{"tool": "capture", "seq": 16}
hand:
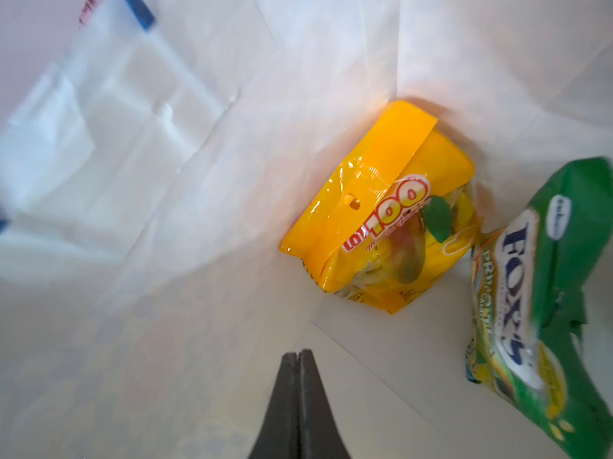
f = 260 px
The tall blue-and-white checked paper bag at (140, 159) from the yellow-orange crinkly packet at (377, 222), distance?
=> 0.139 meters
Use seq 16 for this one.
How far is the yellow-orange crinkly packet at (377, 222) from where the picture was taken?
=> 0.176 meters
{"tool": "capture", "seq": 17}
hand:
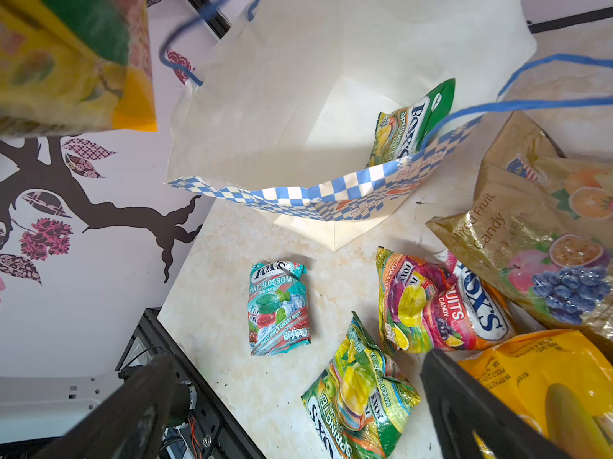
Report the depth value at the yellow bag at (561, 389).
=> 0.208 meters
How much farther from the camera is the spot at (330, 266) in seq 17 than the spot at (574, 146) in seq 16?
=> 0.302 meters
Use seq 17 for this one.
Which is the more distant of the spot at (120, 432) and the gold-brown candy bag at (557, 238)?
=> The gold-brown candy bag at (557, 238)
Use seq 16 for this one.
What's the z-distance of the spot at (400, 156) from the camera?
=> 0.158 meters
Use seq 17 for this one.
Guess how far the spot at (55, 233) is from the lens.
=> 0.535 meters
